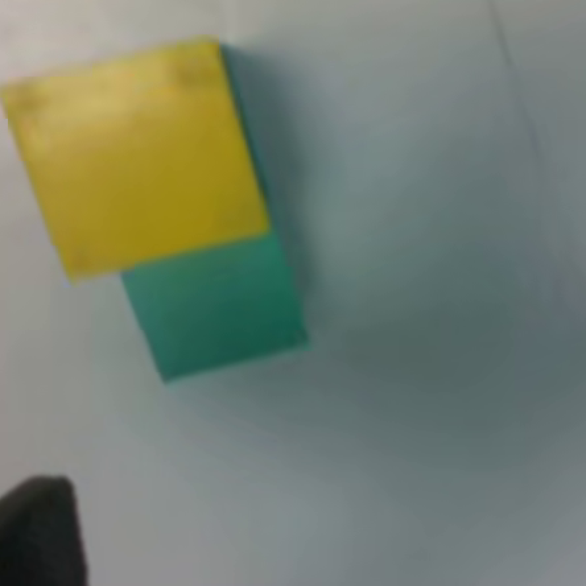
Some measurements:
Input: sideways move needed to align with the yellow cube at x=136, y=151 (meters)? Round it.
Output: Looks like 0.05 m to the left.
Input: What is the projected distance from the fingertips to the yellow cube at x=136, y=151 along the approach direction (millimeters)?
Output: It's 75 mm.
